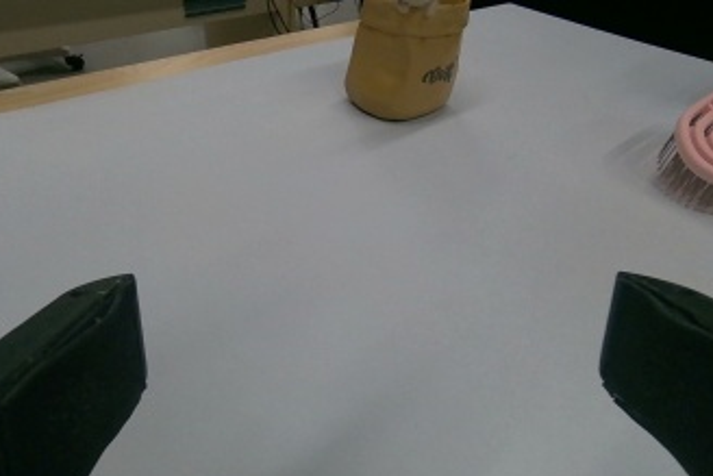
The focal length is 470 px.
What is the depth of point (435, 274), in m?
0.228
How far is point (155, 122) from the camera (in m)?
0.329
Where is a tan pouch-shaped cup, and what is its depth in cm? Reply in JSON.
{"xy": [403, 66], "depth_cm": 31.9}
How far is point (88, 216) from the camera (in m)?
0.248
